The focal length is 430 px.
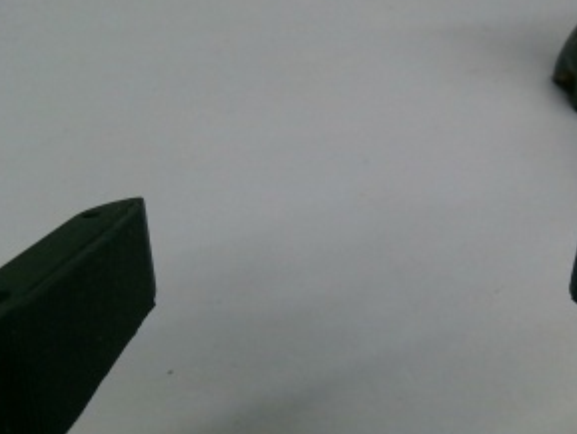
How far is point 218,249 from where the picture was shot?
16.8 cm

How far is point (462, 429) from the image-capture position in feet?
0.444

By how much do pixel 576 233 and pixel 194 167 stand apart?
0.170 metres

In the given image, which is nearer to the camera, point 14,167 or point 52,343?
point 52,343

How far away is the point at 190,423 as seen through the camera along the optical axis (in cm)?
13.5

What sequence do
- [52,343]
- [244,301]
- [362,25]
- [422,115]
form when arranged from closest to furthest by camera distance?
[52,343] → [244,301] → [422,115] → [362,25]

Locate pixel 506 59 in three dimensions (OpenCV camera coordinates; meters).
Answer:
(0.133, -0.097, 0.250)

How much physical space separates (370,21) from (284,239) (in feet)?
0.546

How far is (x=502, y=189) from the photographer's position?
19.2cm

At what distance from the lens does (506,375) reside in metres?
0.145

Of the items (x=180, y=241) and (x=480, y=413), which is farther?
(x=180, y=241)

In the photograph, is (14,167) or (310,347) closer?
(310,347)

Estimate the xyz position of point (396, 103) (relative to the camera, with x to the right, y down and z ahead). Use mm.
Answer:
(57, -60, 221)

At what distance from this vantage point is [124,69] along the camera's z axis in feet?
0.727

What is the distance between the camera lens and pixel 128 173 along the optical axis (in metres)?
0.186

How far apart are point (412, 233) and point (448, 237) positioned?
0.016 meters

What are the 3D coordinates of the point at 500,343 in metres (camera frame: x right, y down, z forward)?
(0.077, 0.046, 0.151)

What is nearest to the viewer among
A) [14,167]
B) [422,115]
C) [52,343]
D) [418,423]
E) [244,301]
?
[52,343]

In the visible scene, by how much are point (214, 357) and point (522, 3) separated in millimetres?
312

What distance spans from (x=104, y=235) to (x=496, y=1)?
1.041 ft

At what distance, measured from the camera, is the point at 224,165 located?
19.1cm

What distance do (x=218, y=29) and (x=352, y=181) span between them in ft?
0.409

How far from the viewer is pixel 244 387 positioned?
0.141 m
